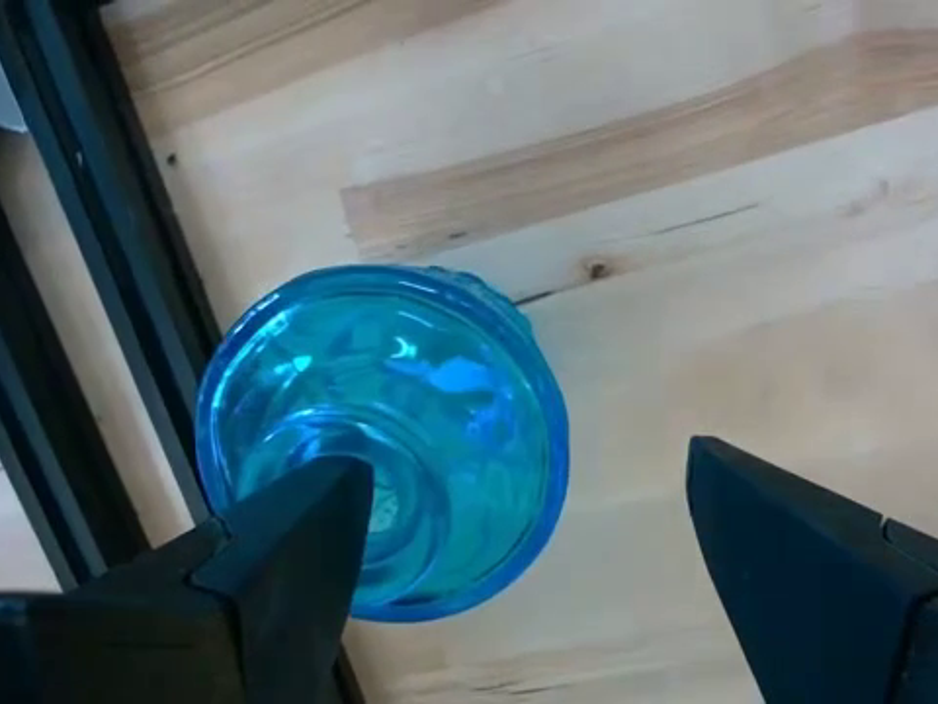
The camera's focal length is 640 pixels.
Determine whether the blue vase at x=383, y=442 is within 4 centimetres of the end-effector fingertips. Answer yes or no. Yes
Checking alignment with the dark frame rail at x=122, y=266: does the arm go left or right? left
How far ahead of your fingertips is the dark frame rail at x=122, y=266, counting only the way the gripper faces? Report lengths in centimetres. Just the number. 8.3
